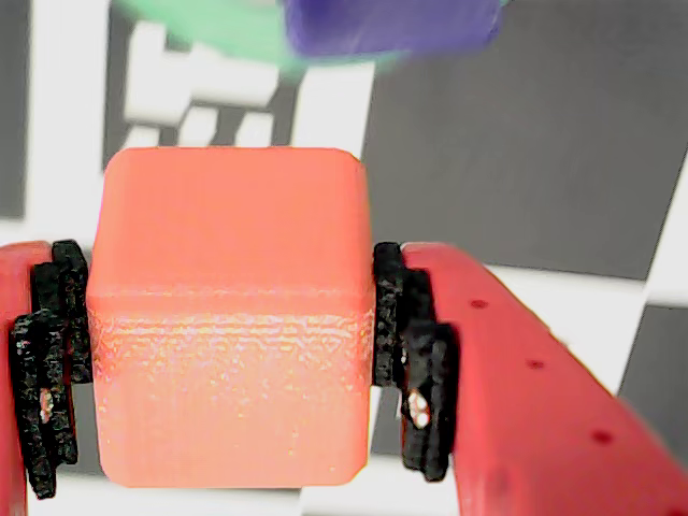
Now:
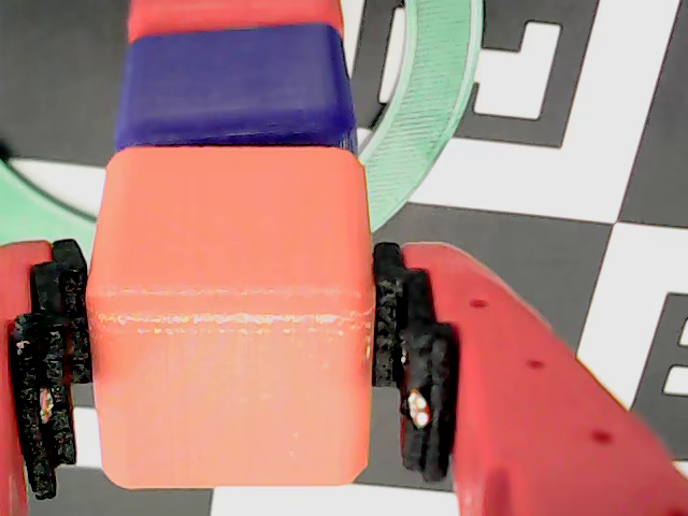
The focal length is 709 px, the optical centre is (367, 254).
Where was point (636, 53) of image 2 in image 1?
out of view
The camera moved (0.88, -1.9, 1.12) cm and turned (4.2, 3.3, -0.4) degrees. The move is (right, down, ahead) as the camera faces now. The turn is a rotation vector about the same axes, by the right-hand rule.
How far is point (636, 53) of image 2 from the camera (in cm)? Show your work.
Match in image 1: out of view, so can't triangulate
Depth by eye ≈ 13.1 cm
